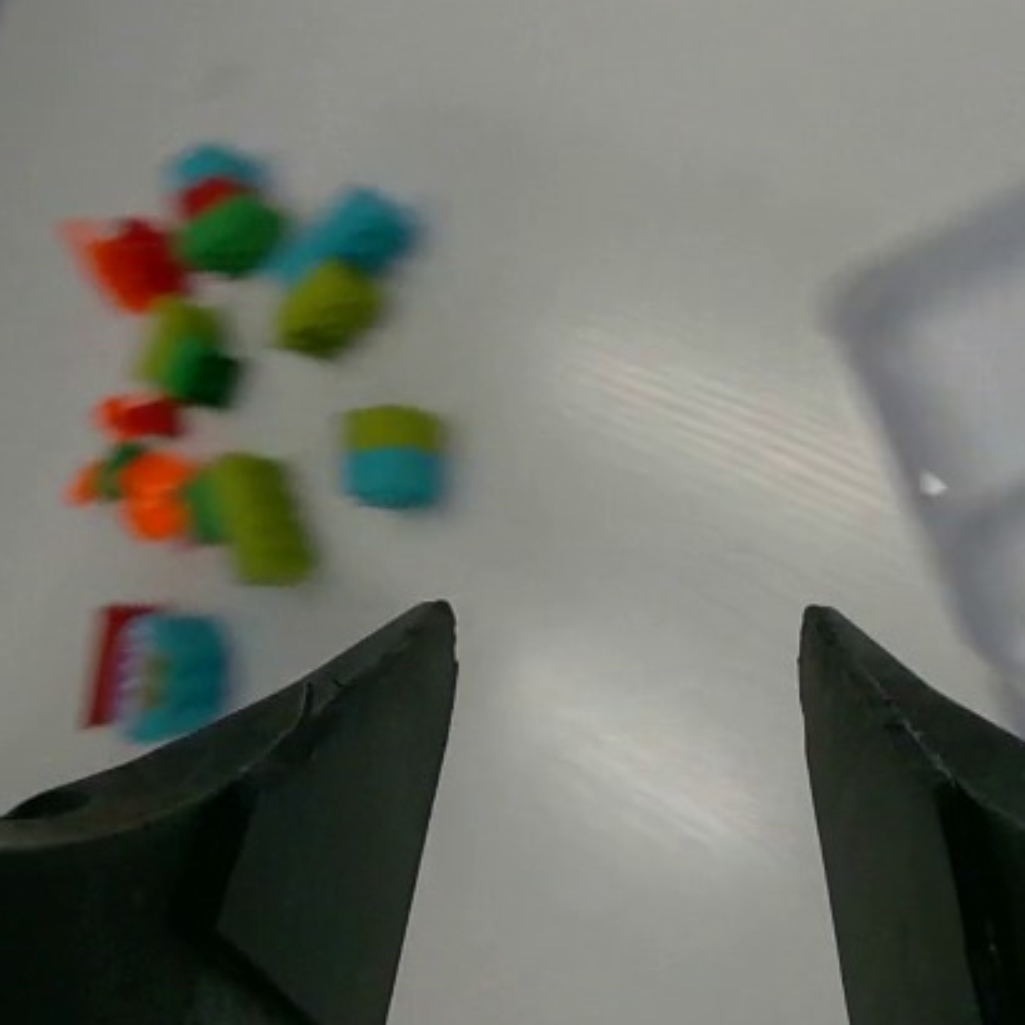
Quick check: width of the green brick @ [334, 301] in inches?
1.9 in.
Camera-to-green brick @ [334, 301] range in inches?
17.8 in.
